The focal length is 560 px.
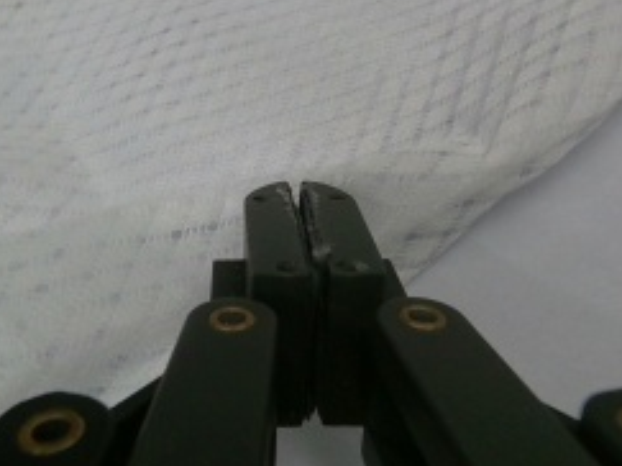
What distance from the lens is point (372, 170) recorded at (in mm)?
119

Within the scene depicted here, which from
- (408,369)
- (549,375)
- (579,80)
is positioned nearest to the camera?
(408,369)

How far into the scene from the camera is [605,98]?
5.03 inches

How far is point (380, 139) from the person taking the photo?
0.418 feet

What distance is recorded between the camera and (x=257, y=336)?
0.07 meters

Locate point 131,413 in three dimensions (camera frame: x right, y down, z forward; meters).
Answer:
(-0.020, 0.020, 0.061)

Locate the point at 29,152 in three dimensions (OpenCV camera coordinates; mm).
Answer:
(-71, -20, 135)

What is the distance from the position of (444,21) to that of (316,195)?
0.07m

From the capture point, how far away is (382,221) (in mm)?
111

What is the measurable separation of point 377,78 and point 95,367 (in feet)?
0.30

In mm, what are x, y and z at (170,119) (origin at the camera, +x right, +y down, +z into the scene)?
(-35, -28, 135)

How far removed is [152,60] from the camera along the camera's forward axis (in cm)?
14.2

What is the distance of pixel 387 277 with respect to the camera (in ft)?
0.28

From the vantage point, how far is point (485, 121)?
12.7 centimetres

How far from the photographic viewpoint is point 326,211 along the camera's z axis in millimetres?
91

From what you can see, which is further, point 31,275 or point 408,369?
point 31,275

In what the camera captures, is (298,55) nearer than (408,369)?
No

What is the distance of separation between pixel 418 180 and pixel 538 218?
2.5cm

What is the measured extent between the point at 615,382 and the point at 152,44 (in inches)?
5.09

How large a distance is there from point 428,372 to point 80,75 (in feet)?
0.41

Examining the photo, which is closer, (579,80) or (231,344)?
(231,344)

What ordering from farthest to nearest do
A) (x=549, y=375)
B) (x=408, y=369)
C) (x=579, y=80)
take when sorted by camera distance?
1. (x=579, y=80)
2. (x=549, y=375)
3. (x=408, y=369)

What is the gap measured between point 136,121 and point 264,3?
4.7cm
